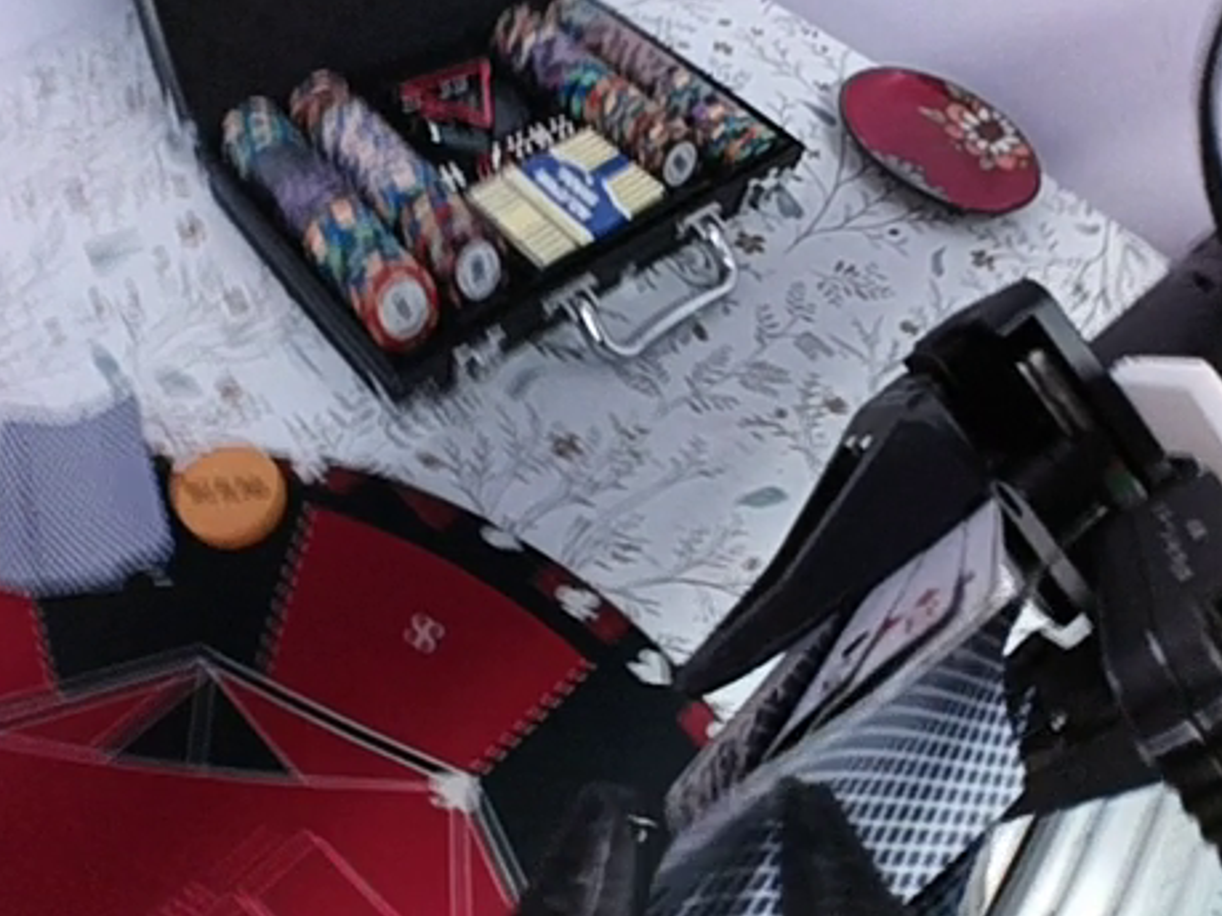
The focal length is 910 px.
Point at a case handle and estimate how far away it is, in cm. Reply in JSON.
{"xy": [709, 238], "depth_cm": 49.0}
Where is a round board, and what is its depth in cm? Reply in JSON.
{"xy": [272, 773], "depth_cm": 28.5}
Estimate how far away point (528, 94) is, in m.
0.53
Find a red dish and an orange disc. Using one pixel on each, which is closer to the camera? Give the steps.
Red dish: at (941, 139), depth ≈ 63.8 cm
Orange disc: at (230, 493), depth ≈ 34.4 cm
Compare the depths: 34.4 < 63.8
Closer: orange disc
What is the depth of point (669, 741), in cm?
33.5
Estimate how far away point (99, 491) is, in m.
0.31
